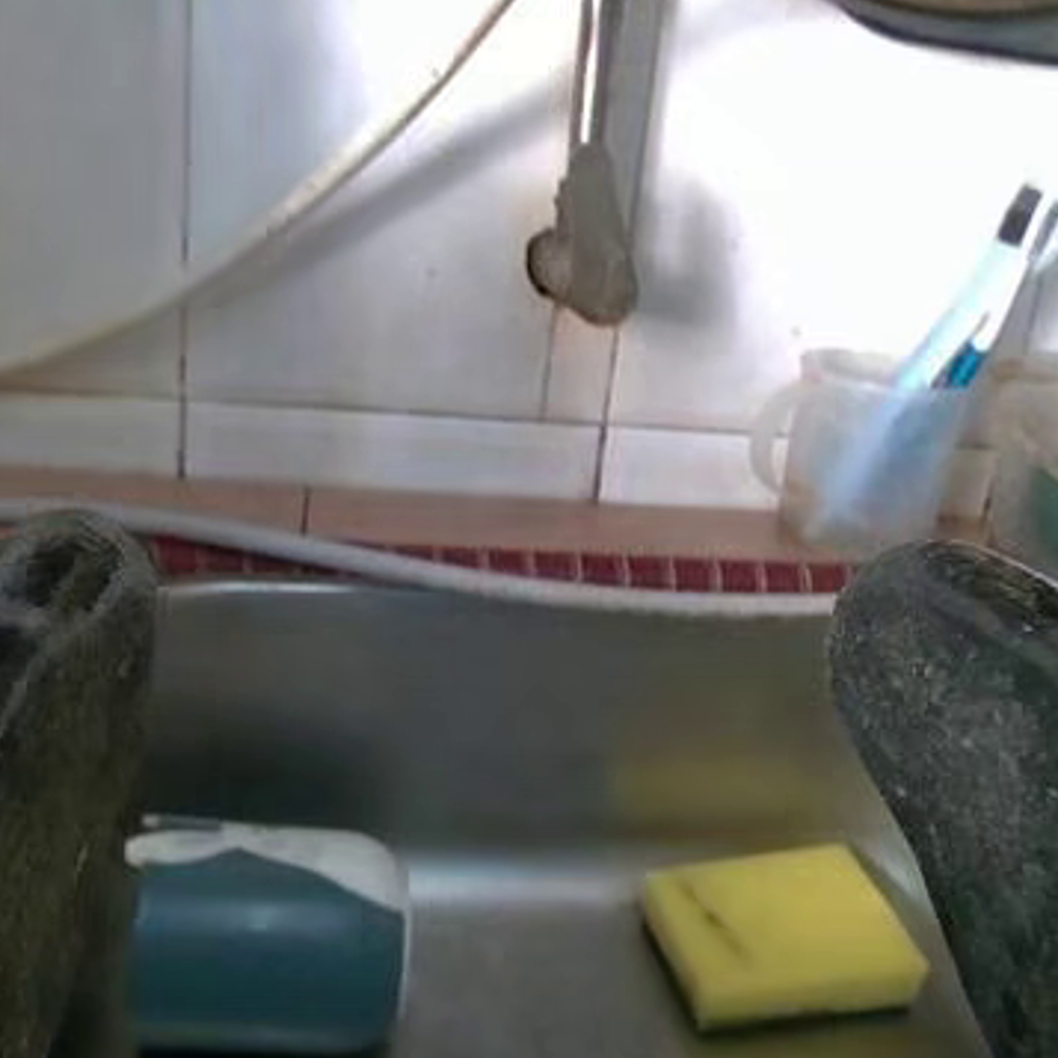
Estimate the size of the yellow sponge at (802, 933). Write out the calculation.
True size ≈ 9.9 cm
Opposite edges: (664, 951), (899, 921)
Size in pixels = √((899 − 664)² + (951 − 921)²) = 237 px
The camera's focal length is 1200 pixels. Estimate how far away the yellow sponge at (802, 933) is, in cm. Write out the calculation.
Depth = focal length × true size ÷ size in pixels = 1200 × 9.9 ÷ 237 = 50.1 cm
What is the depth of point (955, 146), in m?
0.510
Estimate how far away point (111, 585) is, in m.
0.091
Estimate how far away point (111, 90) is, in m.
0.482
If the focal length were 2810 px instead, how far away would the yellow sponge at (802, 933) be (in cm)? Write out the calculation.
Depth = focal length × true size ÷ size in pixels = 2810 × 9.9 ÷ 237 = 117.4 cm
